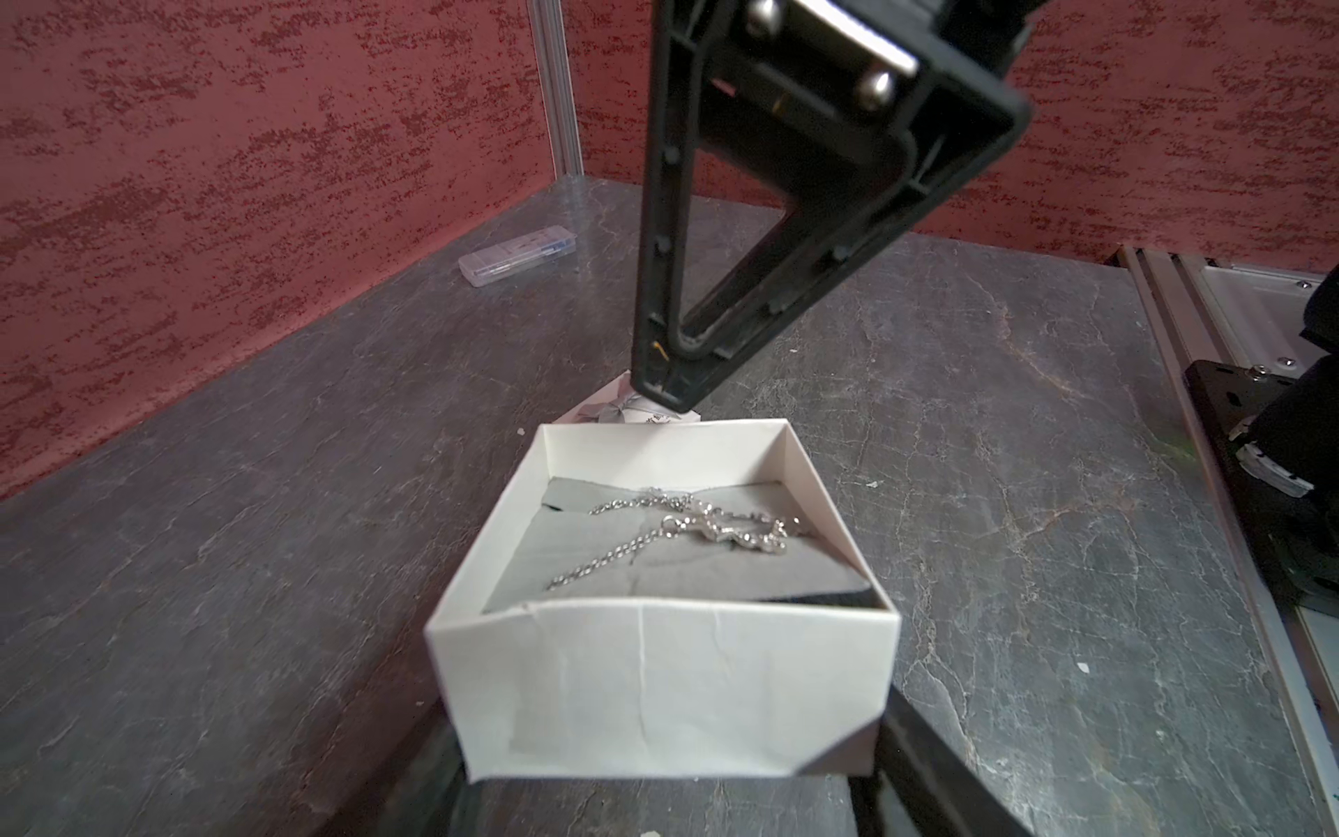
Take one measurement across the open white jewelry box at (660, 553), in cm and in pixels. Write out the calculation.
Physical size ≈ 7.8 cm
Endpoints: (659, 425), (664, 778)
Size in the image = √((664 - 659)² + (778 - 425)²) = 353 px
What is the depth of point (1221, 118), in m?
0.43
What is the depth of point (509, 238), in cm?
57.5
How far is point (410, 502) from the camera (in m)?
0.31
